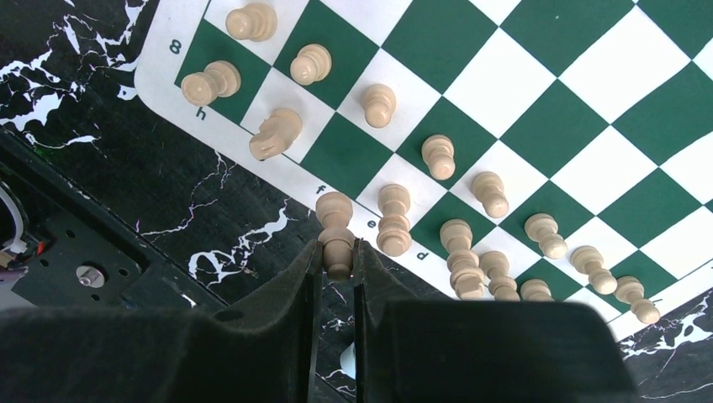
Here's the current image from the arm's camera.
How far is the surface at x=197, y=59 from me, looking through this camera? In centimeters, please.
About 17.6 centimeters.
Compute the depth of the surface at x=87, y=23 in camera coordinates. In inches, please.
About 6.8 inches from the camera.
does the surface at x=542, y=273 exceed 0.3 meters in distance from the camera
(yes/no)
No.
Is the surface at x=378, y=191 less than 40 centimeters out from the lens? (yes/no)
Yes.
